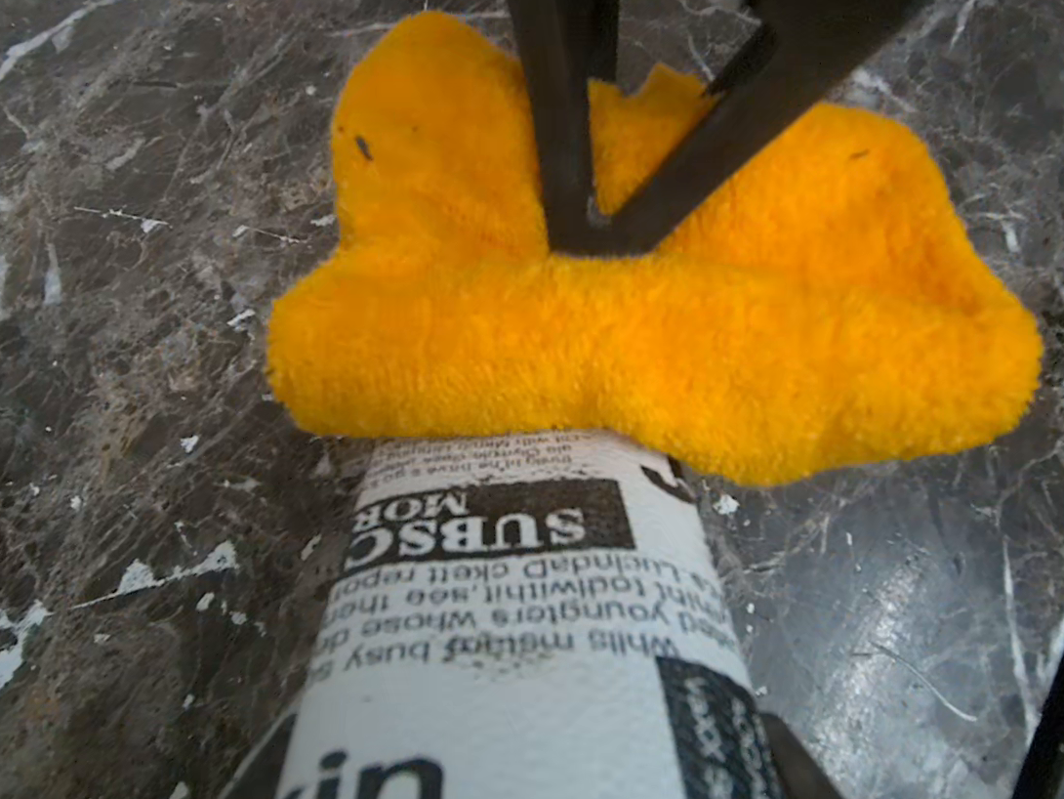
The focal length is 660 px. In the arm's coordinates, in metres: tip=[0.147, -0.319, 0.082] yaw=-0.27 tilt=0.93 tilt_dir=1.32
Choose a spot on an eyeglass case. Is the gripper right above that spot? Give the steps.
Eyeglass case: pixel (513, 609)
Where the gripper would land: (529, 751)
Offset right in the image: about -0.001 m
Offset up in the image: about 0.016 m
Image right, in the arm's axes = (cos(yaw), sin(yaw)) = (cos(-0.27), sin(-0.27)) = (0.964, -0.267)
Image up, in the arm's axes = (-sin(yaw), cos(yaw)) = (0.267, 0.964)
Move = offset right * image right + offset up * image up = -0.001 * (0.964, -0.267) + 0.016 * (0.267, 0.964) = (0.003, 0.016) m
New position = tip + move = (0.147, -0.319) + (0.003, 0.016) = (0.150, -0.303) m
Length of the move = sqrt(0.003^2 + 0.016^2) = 0.016 m
Lined up (within 0.02 m)? 0.016 < 0.02, so yes
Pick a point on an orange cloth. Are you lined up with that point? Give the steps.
Orange cloth: pixel (665, 345)
Where the gripper would land: (529, 751)
Offset right in the image: about 0.023 m
Offset up in the image: about 0.057 m
Image right, in the arm's axes = (cos(yaw), sin(yaw)) = (cos(-0.27), sin(-0.27)) = (0.964, -0.267)
Image up, in the arm's axes = (-sin(yaw), cos(yaw)) = (0.267, 0.964)
Move = offset right * image right + offset up * image up = 0.023 * (0.964, -0.267) + 0.057 * (0.267, 0.964) = (0.037, 0.049) m
New position = tip + move = (0.147, -0.319) + (0.037, 0.049) = (0.184, -0.270) m
Length of the move = sqrt(0.037^2 + 0.049^2) = 0.061 m
Lined up (within 0.02 m)? 0.061 >= 0.02, so no
